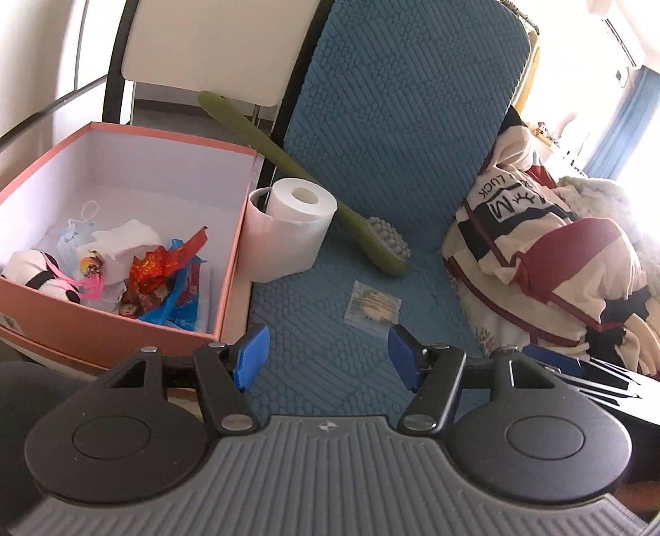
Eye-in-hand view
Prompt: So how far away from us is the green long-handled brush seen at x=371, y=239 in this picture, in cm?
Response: 48.9 cm

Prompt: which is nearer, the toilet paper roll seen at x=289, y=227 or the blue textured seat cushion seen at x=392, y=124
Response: the toilet paper roll

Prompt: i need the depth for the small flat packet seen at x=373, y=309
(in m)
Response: 0.441 m

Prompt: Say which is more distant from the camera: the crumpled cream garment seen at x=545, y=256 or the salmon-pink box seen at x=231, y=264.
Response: the crumpled cream garment

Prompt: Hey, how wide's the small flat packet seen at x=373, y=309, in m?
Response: 0.080 m

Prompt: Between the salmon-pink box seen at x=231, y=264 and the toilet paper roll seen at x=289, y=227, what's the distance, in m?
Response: 0.121 m

